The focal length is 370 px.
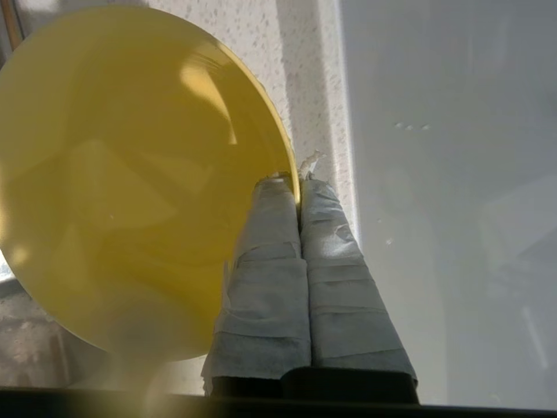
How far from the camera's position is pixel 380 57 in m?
0.22

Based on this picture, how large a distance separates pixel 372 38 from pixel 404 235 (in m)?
0.12

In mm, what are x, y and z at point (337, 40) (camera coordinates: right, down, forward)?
(36, -105, 235)

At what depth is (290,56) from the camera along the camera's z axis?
0.26 metres

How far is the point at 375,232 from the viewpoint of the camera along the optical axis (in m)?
0.26

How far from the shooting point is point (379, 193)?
25.2 centimetres

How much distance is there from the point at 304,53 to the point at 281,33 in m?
0.02

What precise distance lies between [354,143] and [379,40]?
0.06 metres

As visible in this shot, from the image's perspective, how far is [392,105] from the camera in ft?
0.76

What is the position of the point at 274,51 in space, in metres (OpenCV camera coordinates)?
(-0.003, -0.108, 0.257)

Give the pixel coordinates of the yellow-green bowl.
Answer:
(127,173)

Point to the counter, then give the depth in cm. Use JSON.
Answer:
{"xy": [304, 70], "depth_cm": 25.2}

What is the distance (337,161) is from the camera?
0.863 feet

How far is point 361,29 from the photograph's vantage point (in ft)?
0.73

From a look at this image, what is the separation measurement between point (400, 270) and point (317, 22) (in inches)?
6.74

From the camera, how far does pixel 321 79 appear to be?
24.8 centimetres
